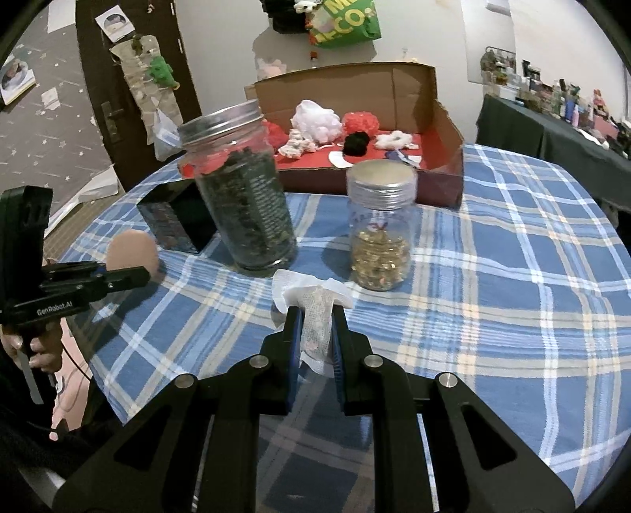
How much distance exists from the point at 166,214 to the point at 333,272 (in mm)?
166

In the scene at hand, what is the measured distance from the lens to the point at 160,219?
21.2 centimetres

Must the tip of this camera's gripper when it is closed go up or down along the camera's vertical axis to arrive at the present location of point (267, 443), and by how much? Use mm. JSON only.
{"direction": "down", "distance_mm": 65}

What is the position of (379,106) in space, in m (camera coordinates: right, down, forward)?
(0.123, -0.268, 0.382)

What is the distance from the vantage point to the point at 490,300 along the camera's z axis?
13.4 cm

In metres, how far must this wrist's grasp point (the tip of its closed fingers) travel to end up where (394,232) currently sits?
0.065

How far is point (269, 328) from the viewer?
0.154 metres

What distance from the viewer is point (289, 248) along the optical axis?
0.623ft

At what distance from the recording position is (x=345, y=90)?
1.250 ft

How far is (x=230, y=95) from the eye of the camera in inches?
52.59

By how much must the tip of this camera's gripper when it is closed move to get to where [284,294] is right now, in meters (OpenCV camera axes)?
(-0.017, -0.013, 0.006)

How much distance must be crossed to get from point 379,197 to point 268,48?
150.8 cm

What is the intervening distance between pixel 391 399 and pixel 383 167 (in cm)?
11.9

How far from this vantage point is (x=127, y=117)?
0.932 metres

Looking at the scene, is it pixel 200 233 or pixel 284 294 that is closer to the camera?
pixel 284 294

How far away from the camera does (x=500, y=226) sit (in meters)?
0.183

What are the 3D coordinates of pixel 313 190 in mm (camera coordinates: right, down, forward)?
(0, -64, 251)

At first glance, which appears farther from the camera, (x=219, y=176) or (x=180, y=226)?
(x=180, y=226)

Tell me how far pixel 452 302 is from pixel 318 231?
130 millimetres

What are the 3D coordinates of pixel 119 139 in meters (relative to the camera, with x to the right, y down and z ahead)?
(-1.088, -0.632, 0.930)

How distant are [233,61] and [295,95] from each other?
1258mm

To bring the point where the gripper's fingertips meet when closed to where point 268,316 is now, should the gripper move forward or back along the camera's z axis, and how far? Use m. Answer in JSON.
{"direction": "forward", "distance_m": 0.031}

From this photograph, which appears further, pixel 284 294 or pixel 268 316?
pixel 268 316

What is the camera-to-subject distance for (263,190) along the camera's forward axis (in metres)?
0.150

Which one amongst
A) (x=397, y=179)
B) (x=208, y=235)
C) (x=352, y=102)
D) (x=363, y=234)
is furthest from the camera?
(x=352, y=102)

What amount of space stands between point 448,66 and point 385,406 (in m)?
1.403

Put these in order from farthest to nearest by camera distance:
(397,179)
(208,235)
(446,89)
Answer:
(446,89) > (208,235) > (397,179)
